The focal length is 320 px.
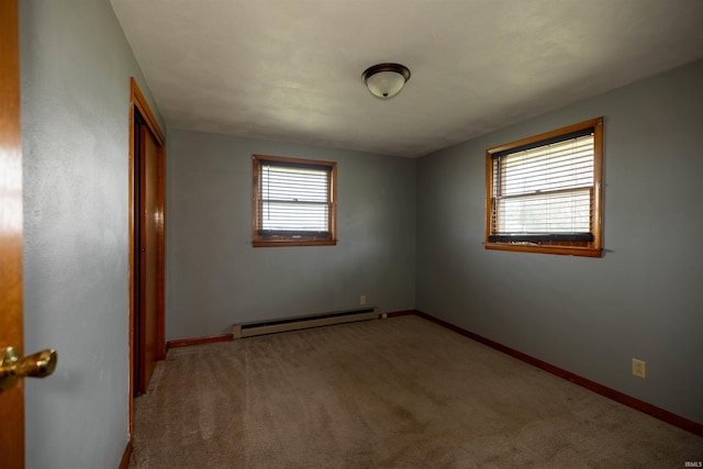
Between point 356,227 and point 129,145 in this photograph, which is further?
point 356,227

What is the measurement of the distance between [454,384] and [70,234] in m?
2.75

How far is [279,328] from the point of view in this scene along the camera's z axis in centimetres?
396

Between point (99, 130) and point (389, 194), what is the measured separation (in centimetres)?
374

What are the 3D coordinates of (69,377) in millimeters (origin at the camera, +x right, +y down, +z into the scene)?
(-1022, 518, 1149)

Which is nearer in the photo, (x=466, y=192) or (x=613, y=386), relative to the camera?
(x=613, y=386)

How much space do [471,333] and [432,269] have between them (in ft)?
3.43

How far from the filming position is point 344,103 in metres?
2.83

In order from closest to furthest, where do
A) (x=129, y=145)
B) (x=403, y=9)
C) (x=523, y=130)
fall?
(x=403, y=9), (x=129, y=145), (x=523, y=130)

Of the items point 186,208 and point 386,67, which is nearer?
point 386,67

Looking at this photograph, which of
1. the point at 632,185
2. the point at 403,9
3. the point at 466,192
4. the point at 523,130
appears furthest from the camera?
the point at 466,192

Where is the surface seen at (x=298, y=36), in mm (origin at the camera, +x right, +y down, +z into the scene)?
(-311, -1155, 1852)

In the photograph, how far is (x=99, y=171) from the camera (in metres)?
1.45

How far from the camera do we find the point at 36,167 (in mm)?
929

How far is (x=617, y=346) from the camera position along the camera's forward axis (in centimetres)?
250

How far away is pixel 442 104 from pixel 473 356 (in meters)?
2.52

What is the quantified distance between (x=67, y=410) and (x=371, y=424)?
65.4 inches

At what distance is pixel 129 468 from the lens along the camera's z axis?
5.78ft

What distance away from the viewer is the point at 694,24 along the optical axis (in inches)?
67.9

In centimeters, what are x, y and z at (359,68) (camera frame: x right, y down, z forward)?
(6, -116, 221)

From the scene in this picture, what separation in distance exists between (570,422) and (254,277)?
331 centimetres

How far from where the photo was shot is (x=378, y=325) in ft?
14.2

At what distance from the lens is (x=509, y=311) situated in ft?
11.1
